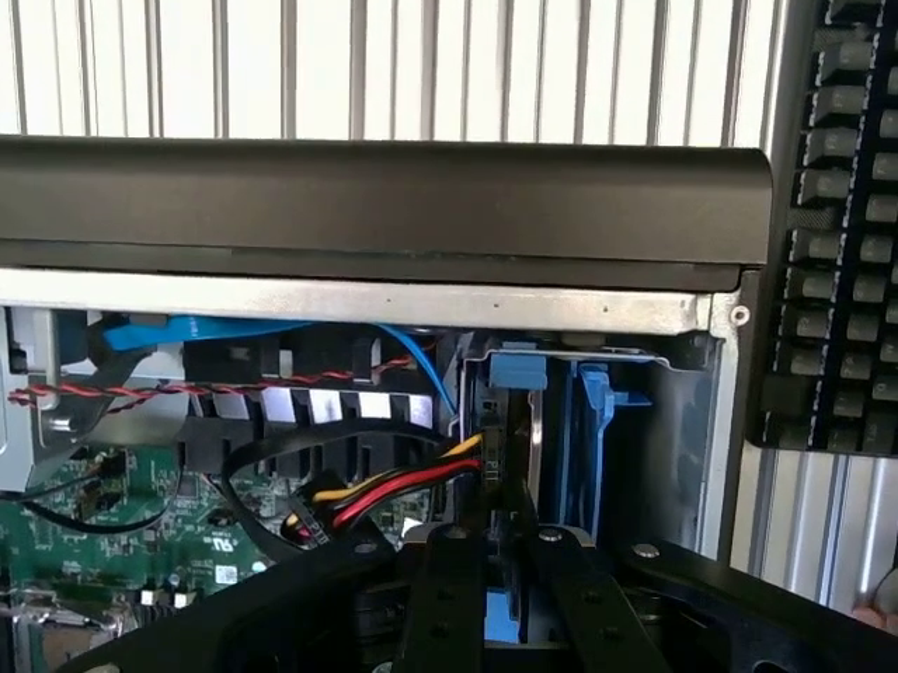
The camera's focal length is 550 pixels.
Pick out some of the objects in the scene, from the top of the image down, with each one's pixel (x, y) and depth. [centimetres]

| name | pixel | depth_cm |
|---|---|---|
| blue flat cable | [177, 328] | 16.1 |
| black keyboard | [831, 383] | 27.5 |
| blue plastic drive bracket | [604, 401] | 17.3 |
| green circuit board | [191, 546] | 33.1 |

